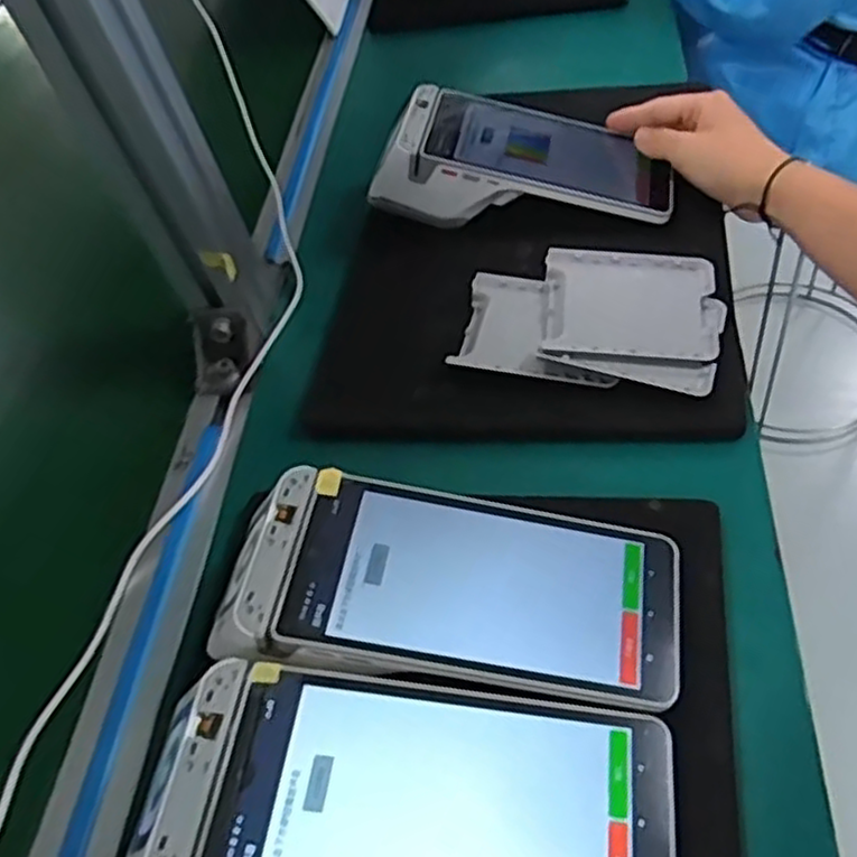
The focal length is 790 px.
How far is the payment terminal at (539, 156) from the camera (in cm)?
54.4
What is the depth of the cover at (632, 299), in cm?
47.1
